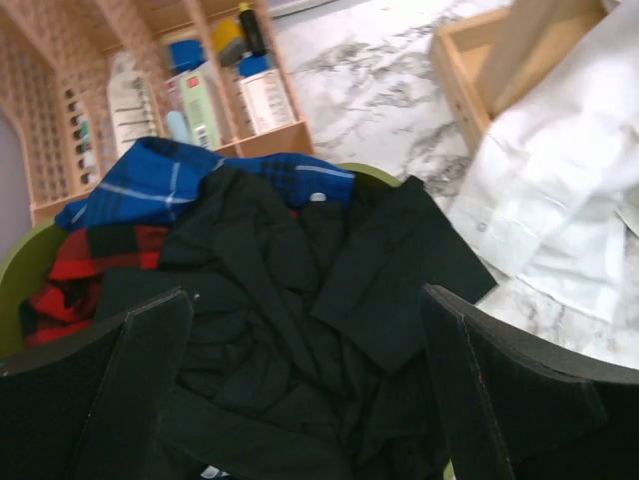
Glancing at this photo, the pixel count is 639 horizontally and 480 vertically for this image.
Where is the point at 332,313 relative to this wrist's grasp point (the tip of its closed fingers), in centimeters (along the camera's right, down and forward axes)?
(1.5, 3.3, 14.7)

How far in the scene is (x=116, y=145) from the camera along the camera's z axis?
50.5 centimetres

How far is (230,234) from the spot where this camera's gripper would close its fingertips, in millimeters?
160

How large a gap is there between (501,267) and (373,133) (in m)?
0.239

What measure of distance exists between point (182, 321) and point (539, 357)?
11.0cm

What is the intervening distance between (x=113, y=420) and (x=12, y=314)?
32.9 centimetres

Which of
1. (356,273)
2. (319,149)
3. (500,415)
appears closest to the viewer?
(500,415)

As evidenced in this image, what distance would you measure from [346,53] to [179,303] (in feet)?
1.734

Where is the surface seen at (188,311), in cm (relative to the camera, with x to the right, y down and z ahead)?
(-5.0, 2.4, 14.4)

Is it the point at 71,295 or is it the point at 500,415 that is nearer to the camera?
the point at 500,415

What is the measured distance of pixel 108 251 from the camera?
1.073 ft

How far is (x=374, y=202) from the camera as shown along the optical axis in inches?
12.86

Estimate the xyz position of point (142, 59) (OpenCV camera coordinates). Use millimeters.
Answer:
(-218, -223, 466)

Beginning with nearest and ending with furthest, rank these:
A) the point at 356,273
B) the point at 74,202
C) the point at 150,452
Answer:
the point at 150,452, the point at 356,273, the point at 74,202

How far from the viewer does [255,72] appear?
52.5cm

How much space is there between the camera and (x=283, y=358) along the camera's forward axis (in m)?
0.298

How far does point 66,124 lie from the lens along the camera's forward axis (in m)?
0.541

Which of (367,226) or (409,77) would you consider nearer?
(367,226)

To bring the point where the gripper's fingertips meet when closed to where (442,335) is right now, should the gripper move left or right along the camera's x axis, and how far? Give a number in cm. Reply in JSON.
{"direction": "right", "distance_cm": 4.5}

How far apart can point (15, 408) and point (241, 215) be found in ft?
0.816

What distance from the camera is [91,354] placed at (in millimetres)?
84

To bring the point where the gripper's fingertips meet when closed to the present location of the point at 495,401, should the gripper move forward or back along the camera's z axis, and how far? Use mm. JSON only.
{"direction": "back", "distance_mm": 64}

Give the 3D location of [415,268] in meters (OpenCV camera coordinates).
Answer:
(0.073, 0.018, 0.308)

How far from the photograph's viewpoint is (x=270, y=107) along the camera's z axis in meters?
0.502

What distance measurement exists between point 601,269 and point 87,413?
1.814 ft

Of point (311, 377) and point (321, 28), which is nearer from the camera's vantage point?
point (311, 377)

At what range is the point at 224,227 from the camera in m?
0.300
